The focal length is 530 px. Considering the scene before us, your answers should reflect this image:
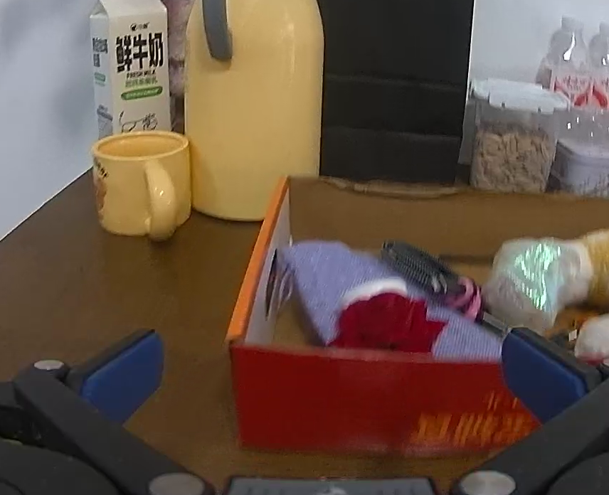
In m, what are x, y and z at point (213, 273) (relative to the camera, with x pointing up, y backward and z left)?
(-0.022, -0.429, 0.074)

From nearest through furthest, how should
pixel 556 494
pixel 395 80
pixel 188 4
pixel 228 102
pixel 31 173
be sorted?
pixel 556 494, pixel 228 102, pixel 188 4, pixel 395 80, pixel 31 173

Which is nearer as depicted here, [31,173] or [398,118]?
[398,118]

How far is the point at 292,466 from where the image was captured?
0.842 ft

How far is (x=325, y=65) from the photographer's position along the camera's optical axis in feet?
1.96

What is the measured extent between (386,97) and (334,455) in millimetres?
447

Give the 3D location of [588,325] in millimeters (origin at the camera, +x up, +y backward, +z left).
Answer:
(-52, -298, -177)

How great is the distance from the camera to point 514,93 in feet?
1.87

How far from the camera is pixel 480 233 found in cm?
44.0

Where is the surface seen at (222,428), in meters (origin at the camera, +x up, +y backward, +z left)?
(-0.100, -0.279, 0.046)

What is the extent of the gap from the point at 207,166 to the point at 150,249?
0.10 metres

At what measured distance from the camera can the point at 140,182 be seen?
0.45 meters

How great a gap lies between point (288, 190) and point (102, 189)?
181mm

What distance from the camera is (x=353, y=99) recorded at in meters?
0.61

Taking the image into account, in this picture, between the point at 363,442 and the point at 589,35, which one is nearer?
the point at 363,442

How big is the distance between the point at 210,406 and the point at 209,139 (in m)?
0.28

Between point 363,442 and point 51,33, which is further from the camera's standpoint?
point 51,33

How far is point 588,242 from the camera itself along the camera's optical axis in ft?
1.23

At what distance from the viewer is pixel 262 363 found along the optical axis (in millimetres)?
231

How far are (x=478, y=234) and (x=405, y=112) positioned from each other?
22.2 centimetres

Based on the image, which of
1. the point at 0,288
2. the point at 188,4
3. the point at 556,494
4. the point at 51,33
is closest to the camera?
the point at 556,494

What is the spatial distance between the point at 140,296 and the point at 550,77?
0.58 m

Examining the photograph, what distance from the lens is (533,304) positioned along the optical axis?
30.6 cm
